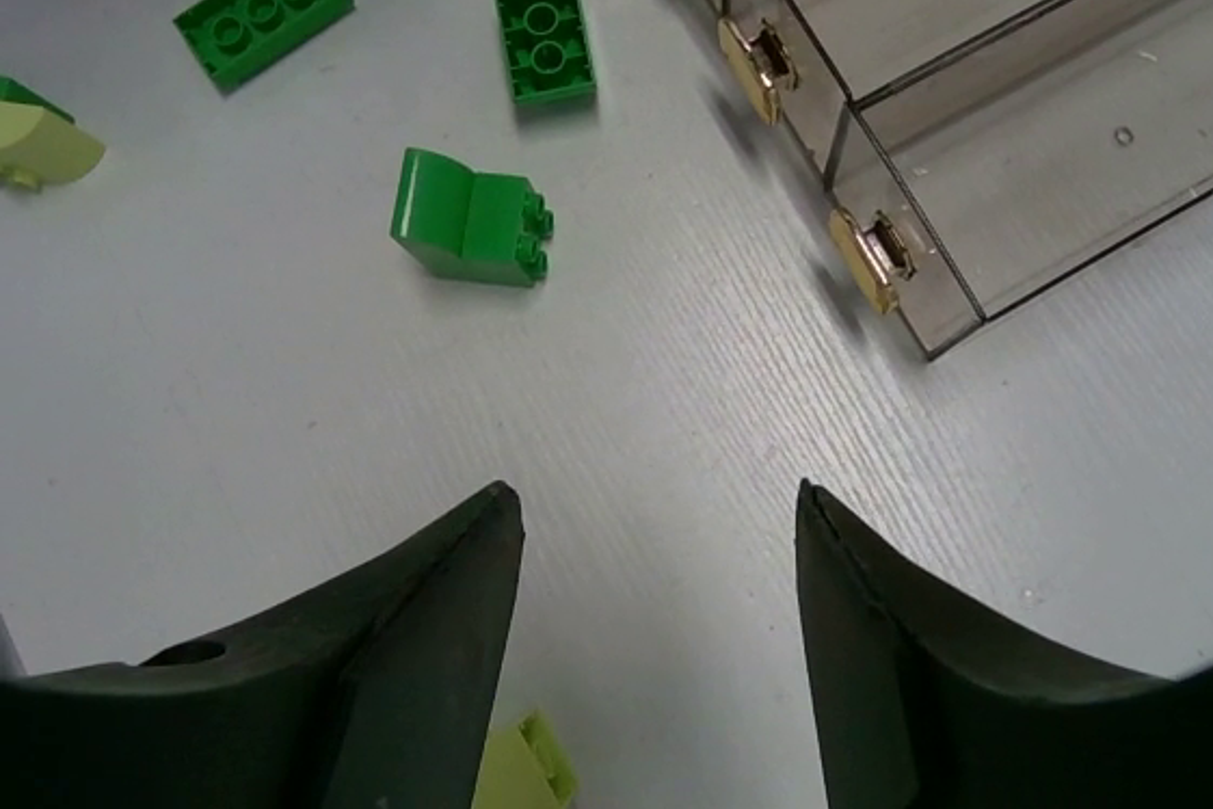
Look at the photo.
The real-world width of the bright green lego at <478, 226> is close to 3.8cm.
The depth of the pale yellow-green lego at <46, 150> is 31.9cm.
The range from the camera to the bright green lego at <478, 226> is 29.4cm.
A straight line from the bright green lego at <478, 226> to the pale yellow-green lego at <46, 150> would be 17.7cm long.
